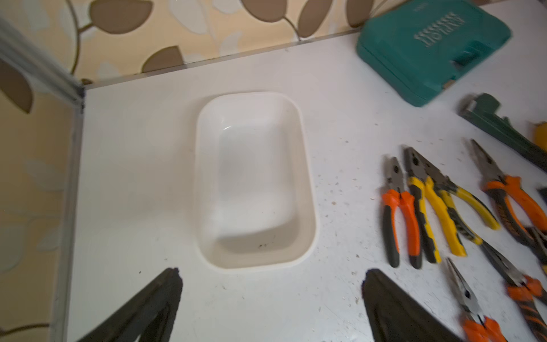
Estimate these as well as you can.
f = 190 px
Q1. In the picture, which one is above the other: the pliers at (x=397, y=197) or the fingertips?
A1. the pliers at (x=397, y=197)

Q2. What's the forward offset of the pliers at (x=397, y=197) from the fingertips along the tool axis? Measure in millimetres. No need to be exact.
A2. approx. 188mm

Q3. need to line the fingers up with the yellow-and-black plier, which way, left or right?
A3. right

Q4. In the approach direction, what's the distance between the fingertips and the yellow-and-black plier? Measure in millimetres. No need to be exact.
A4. approx. 212mm

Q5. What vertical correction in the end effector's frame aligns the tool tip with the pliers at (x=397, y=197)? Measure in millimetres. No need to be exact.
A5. down 85mm

